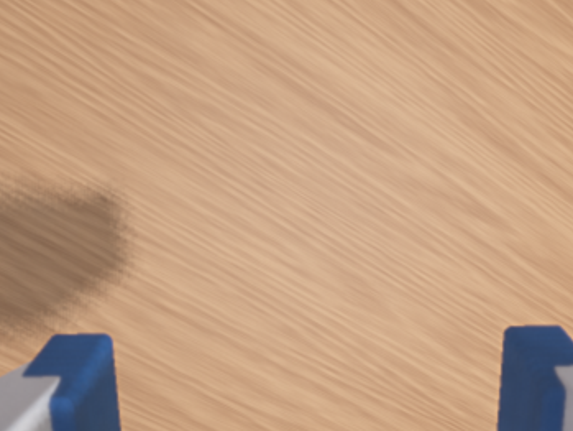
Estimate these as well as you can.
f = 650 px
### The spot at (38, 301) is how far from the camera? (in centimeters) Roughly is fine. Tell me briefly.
19cm from the camera.

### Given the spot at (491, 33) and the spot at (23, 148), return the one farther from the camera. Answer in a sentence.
The spot at (491, 33) is deeper.

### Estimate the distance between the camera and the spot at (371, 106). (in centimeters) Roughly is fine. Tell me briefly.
Close to 21cm.

